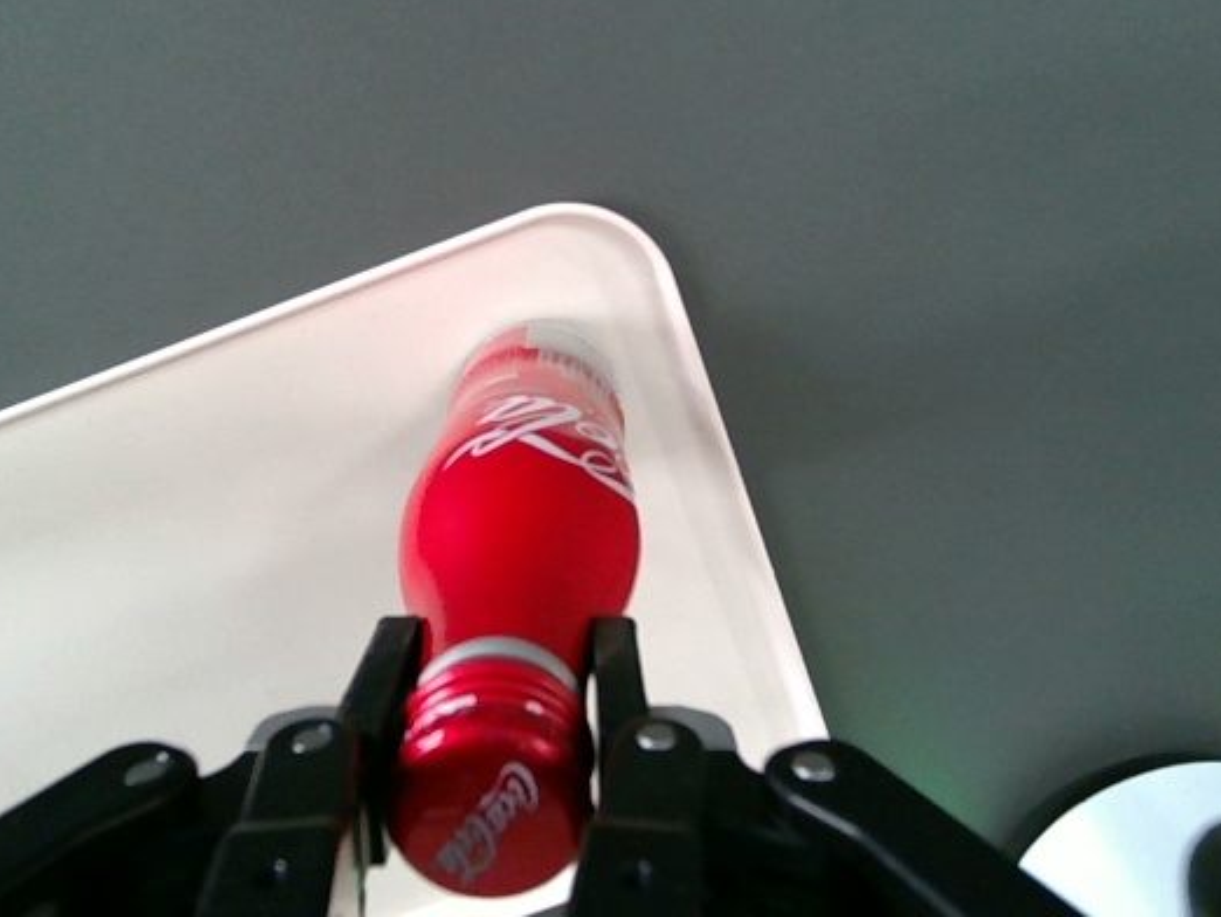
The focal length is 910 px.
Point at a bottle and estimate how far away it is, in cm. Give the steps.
Pixel: (522, 520)
Opposite edges: (405, 605), (613, 612)
Span in pixels = sqrt((613 - 405)^2 + (612 - 605)^2) = 208 px
Physical span ≈ 3.7 cm
Distance = focal length * physical span / span in pixels = 910 * 3.7 / 208 = 16.2 cm
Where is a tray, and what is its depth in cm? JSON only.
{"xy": [148, 553], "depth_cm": 30.9}
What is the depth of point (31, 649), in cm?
32.0
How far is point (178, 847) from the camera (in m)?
0.083
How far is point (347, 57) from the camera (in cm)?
26.2
